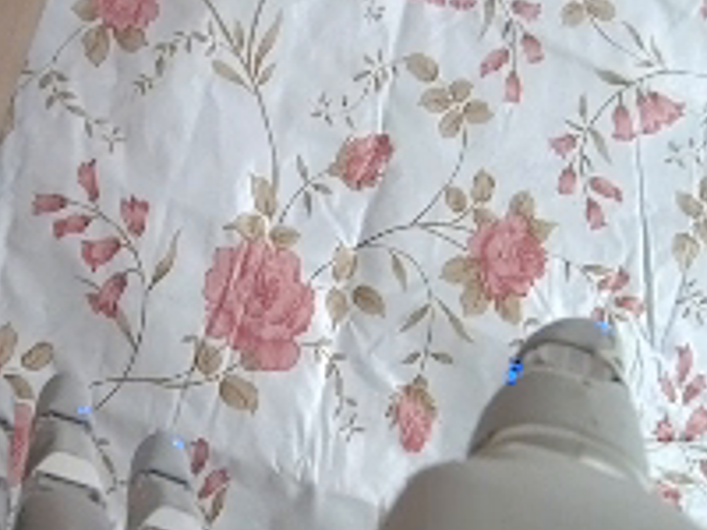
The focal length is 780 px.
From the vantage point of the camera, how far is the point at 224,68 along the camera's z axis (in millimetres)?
552

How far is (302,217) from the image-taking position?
0.56 m

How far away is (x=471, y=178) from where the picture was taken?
1.994 feet

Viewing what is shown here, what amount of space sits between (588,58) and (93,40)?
359 millimetres

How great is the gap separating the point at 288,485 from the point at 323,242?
0.16 m

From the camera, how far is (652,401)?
62.4 cm

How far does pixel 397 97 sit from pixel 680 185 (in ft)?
0.71

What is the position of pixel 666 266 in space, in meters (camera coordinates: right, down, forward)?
(0.214, 0.006, 0.642)

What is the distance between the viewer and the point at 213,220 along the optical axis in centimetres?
53.5

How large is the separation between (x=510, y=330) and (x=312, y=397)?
0.485 feet

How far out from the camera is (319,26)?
0.58 meters

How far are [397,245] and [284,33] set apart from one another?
0.16 meters

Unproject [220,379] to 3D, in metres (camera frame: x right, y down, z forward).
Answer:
(-0.091, 0.072, 0.522)

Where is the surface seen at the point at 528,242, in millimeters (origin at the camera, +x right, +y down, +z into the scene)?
(115, -11, 611)

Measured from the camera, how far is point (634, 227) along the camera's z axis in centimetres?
63.9

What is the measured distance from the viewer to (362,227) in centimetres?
57.6

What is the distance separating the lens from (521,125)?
0.63 meters

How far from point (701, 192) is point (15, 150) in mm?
494
